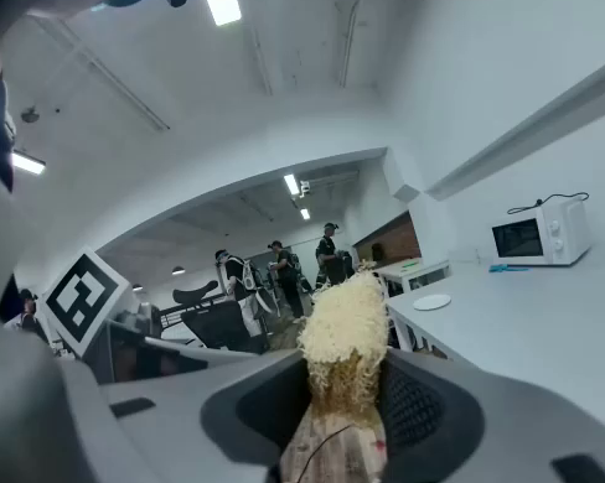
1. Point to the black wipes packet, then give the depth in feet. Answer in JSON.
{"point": null, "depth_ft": null}
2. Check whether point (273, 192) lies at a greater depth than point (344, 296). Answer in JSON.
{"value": true}
